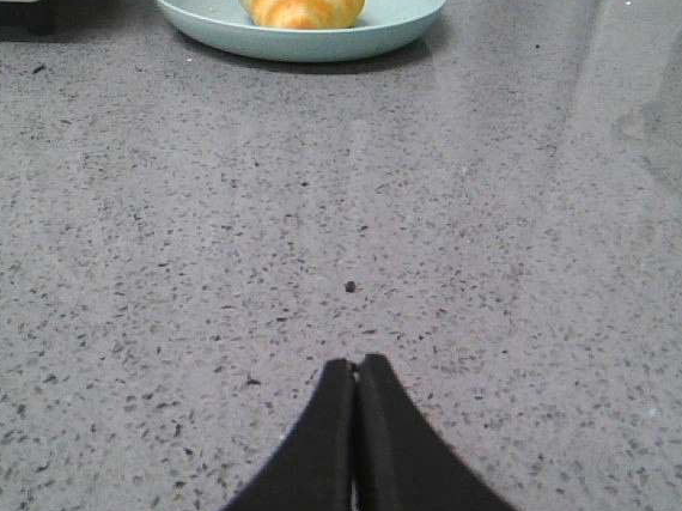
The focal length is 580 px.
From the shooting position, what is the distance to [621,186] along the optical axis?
0.845 ft

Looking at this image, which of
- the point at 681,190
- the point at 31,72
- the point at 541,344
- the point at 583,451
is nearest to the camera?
the point at 583,451

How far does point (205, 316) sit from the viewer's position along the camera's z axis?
187mm

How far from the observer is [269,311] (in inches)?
7.44

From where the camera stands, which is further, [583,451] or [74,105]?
[74,105]

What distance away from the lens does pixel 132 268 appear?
203 millimetres

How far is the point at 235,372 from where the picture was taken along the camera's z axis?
0.169 m

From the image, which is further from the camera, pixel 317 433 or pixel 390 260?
pixel 390 260

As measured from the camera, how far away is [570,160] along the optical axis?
275mm

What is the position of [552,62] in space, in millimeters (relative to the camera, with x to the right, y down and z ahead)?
(138, -126, 379)

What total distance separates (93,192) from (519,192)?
0.581ft

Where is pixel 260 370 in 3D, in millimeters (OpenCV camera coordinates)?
(-23, 33, 170)

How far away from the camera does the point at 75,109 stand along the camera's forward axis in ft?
0.977

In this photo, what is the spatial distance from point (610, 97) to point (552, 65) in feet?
0.178

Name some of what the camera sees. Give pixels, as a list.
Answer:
- plate (391, 17)

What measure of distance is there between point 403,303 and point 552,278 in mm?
56

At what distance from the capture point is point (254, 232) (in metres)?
0.222

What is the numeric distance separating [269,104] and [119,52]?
11.7 centimetres
